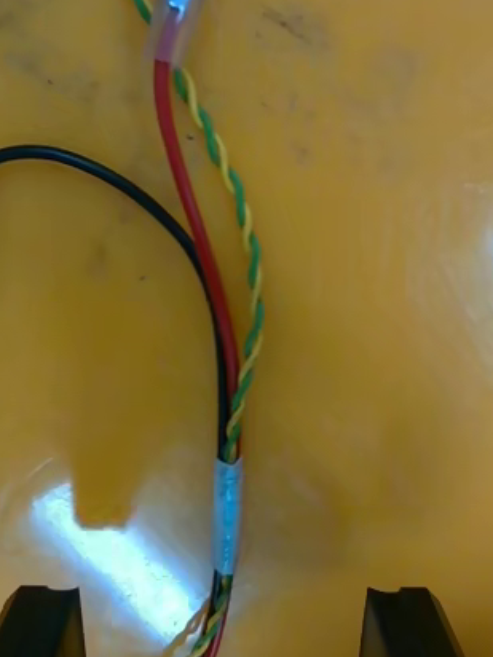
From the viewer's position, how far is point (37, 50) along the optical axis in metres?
0.082

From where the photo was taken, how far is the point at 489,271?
0.095 meters

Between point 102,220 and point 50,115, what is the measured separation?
0.054 feet

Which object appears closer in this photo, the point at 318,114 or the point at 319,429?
the point at 318,114

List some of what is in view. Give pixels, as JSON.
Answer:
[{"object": "pale taped band", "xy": [227, 517]}]

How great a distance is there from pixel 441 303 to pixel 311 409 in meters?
0.027

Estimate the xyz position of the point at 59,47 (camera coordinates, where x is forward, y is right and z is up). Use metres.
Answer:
(0.082, -0.025, 0.038)

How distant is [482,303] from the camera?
0.319 ft

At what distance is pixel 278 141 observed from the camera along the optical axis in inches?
3.43

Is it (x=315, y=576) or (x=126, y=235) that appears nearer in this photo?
(x=126, y=235)

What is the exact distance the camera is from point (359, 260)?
3.71 inches

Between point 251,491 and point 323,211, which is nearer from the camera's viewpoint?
point 323,211

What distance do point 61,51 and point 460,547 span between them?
0.346ft

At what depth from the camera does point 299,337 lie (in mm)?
99

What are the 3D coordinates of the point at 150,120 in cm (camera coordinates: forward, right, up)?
(8.6, -1.3, 2.9)

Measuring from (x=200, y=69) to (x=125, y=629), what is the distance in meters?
0.105

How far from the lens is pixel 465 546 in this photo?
0.116 metres

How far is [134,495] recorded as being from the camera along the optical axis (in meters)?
0.112
